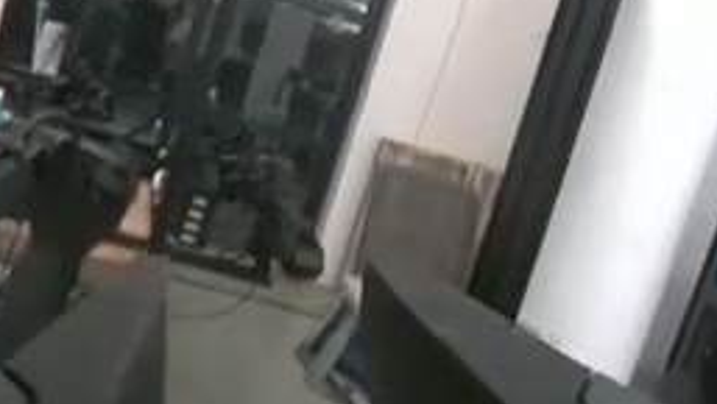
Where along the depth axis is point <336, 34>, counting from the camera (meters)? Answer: Close to 4.840 meters.
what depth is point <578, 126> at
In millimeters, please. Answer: Approximately 741 millimeters.
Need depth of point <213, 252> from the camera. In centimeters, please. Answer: I'd say 218.7 centimeters.
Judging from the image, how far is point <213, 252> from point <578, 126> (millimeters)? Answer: My estimate is 1548 millimeters.
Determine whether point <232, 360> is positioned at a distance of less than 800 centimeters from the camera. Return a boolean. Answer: true
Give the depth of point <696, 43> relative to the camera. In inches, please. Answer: Maybe 171.7 inches.
